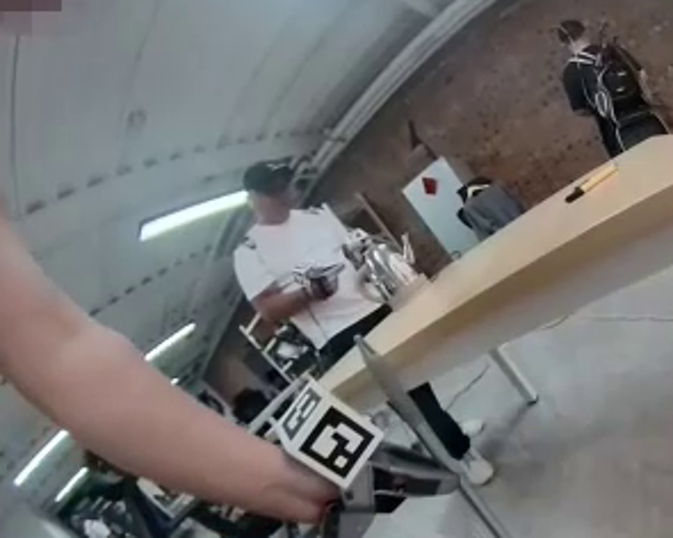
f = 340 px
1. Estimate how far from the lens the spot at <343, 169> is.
About 425.4 cm
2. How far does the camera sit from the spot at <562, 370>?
About 132.8 cm
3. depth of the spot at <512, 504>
About 84.4 cm
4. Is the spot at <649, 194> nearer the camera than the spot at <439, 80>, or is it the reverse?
The spot at <649, 194>
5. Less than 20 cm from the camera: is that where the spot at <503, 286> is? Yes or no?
No
